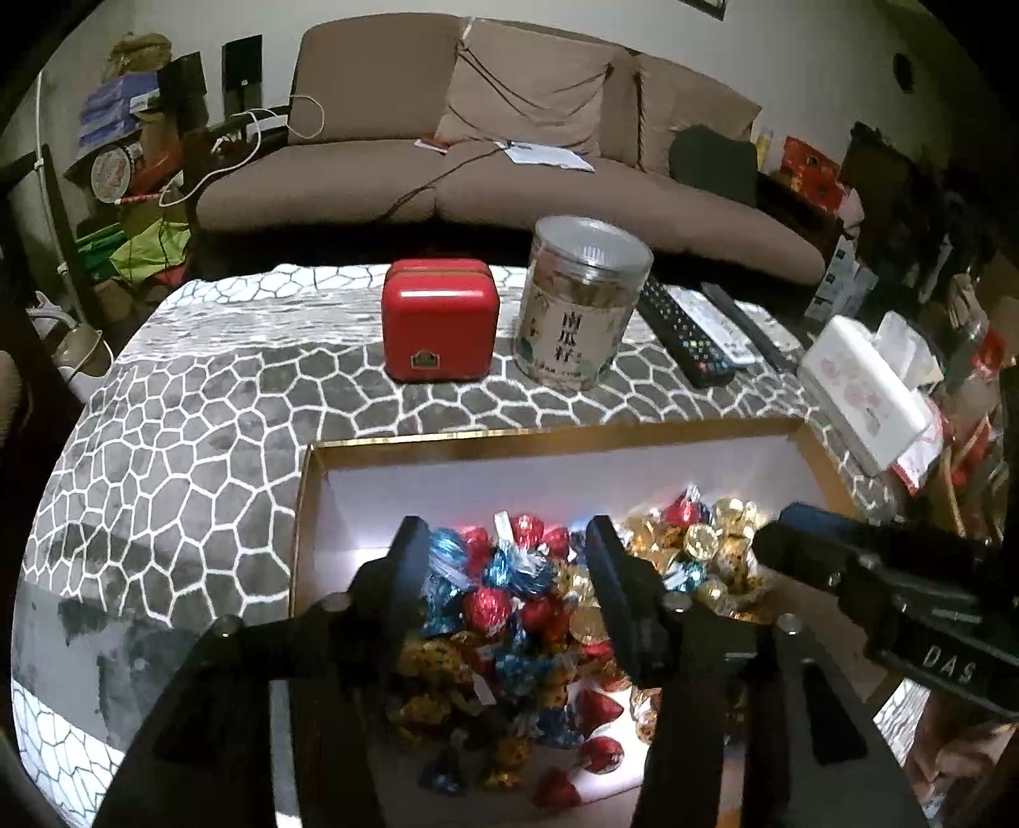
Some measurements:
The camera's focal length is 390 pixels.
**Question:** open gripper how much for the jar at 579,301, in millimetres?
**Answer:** roughly 72mm

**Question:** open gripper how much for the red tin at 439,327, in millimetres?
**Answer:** roughly 72mm

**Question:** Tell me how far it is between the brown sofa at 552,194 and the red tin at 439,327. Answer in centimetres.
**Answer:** roughly 63.3cm

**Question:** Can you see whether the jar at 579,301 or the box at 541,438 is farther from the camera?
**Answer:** the jar

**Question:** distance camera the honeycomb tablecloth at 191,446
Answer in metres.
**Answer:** roughly 0.204m

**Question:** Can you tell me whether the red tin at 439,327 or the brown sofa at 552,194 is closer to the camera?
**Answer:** the red tin

